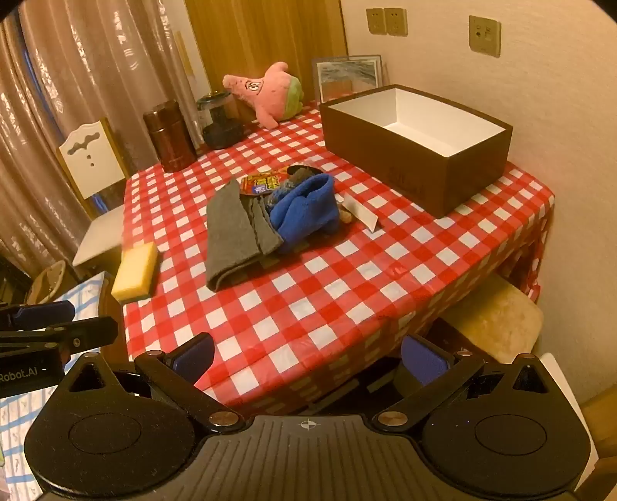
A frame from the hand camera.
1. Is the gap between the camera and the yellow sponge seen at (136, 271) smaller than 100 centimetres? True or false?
True
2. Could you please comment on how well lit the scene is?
The scene is lit well enough for the objects on the table to be seen clearly.
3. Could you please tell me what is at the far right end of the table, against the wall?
It is an open brown box with a white interior.
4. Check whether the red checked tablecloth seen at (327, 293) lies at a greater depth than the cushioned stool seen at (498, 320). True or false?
False
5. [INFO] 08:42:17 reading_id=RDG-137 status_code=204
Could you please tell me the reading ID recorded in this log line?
The reading ID is RDG-137.
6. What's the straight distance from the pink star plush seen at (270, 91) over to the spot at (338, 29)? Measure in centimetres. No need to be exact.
39 centimetres
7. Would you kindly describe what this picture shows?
A robot gripper is in front of a table with a checked cloth, which holds a pile of fabric items, a box, a soft toy and a few other objects, with chairs and curtains nearby.
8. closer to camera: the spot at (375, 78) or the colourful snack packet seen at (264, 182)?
The colourful snack packet seen at (264, 182)
